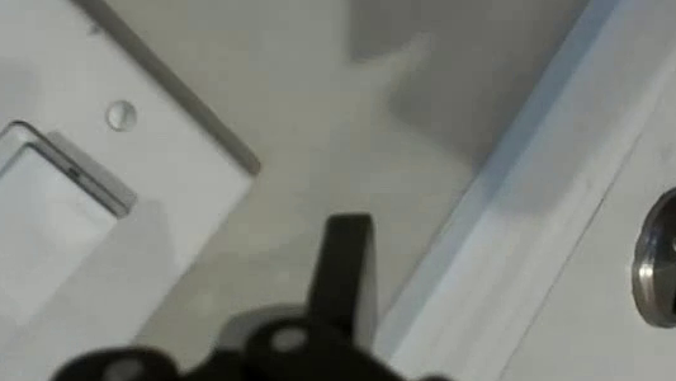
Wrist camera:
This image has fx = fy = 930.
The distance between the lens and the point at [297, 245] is 10.2 in.
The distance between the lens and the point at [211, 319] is 9.7 in.
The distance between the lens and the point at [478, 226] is 11.5 in.
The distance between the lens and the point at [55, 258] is 8.3 in.
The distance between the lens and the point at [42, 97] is 8.2 in.
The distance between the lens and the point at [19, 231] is 8.1 in.
